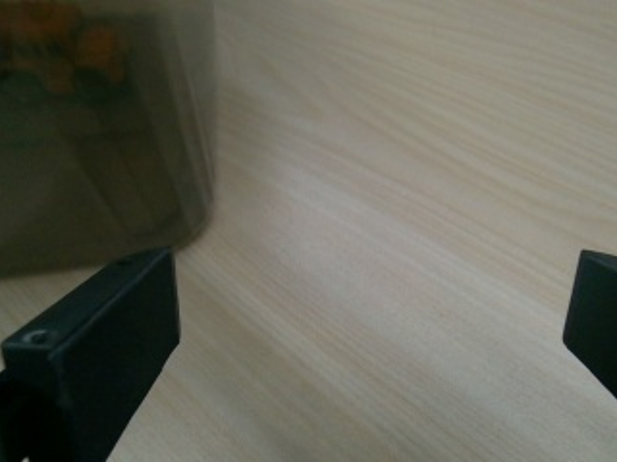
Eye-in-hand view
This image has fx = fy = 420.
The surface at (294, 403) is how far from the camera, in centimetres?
13.8 centimetres.
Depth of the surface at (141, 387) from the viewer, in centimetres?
7.8 centimetres.
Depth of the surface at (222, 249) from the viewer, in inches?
6.8 inches.
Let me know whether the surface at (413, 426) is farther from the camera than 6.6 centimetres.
Yes.
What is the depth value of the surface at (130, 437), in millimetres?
134 millimetres.
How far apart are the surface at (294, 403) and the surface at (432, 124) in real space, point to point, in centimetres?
15.1 centimetres.
